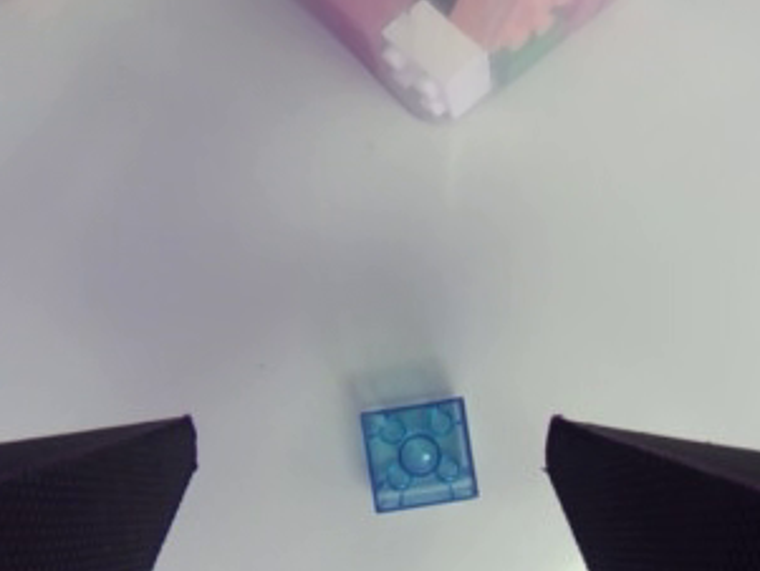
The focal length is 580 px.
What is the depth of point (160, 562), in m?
0.19
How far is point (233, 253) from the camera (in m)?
0.21
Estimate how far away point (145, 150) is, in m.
0.22
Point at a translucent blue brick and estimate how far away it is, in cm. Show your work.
Position in the image: (415, 438)
Endpoints: (370, 463), (469, 447)
Size in pixels = sqrt((469 - 370)^2 + (463 - 447)^2) = 100 px
Actual size: about 3.0 cm
Depth = focal length * actual size / size in pixels = 580 * 3.0 / 100 = 17.4 cm
